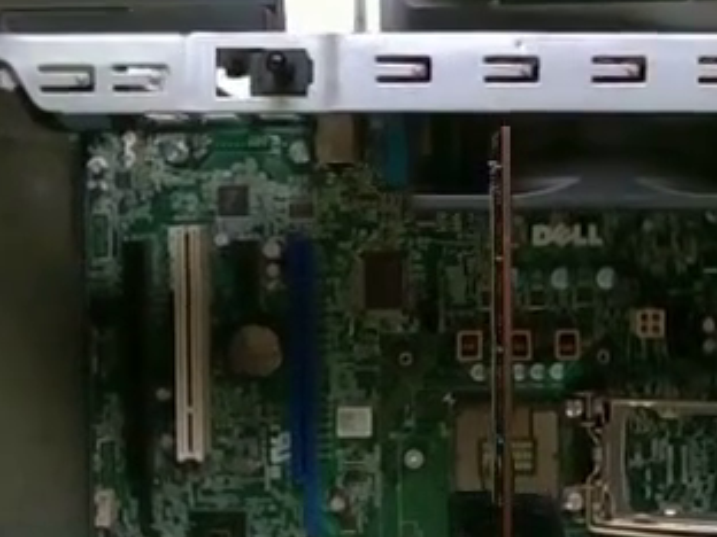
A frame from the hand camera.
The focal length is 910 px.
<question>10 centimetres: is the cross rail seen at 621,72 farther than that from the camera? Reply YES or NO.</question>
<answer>YES</answer>
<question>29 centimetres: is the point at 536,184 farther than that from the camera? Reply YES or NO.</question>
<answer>NO</answer>
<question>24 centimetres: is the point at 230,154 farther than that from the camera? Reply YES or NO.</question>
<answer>YES</answer>
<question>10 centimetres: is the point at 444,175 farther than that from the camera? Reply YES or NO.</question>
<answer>YES</answer>
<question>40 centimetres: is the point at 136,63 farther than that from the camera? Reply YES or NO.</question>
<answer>NO</answer>
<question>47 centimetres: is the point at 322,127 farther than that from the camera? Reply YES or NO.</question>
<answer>NO</answer>
